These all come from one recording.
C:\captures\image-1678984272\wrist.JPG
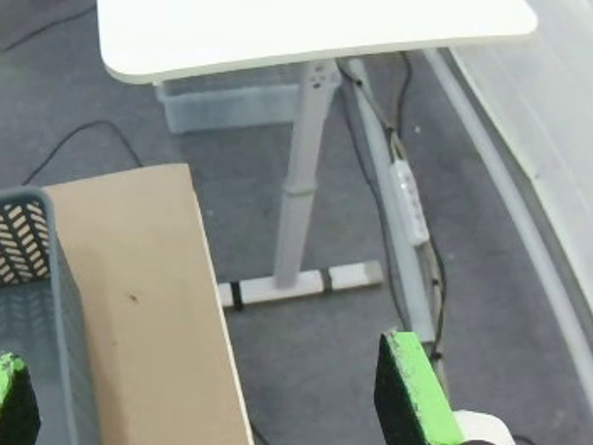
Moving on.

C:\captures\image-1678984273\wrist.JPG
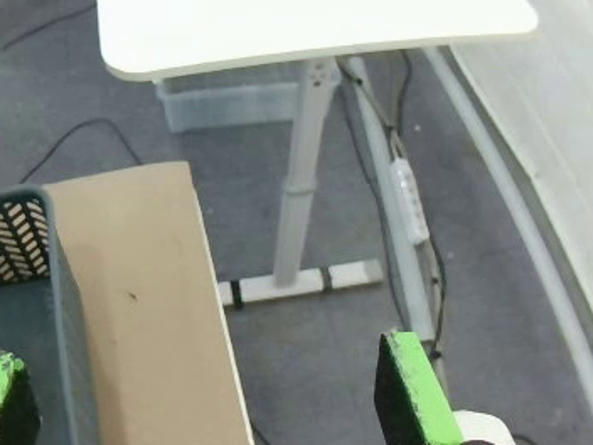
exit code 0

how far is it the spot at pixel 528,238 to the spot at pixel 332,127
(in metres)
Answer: Around 0.66 meters.
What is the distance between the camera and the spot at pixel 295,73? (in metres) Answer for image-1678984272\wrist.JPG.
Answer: Around 1.86 meters.
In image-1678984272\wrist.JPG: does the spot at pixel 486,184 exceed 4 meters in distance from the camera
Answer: Nope.
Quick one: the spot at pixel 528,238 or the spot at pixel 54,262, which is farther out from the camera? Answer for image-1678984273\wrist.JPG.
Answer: The spot at pixel 528,238.
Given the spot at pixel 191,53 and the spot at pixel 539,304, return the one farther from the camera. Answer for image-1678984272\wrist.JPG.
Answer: The spot at pixel 539,304.
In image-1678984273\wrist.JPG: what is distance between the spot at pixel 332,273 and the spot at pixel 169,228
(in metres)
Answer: Around 1.00 meters.
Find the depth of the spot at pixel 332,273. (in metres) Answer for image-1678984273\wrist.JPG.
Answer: Around 1.53 meters.
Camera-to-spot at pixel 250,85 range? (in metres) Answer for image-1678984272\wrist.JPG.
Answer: Around 1.82 meters.
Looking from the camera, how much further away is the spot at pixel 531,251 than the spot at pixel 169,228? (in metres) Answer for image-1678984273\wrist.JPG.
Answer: Around 1.07 meters.
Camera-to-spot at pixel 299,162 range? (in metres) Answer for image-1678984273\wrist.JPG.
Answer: Around 1.07 meters.
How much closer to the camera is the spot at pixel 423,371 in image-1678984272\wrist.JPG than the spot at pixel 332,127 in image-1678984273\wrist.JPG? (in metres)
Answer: 1.72 meters.
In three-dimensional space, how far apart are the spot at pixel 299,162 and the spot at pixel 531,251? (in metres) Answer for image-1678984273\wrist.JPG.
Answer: Around 0.88 meters.
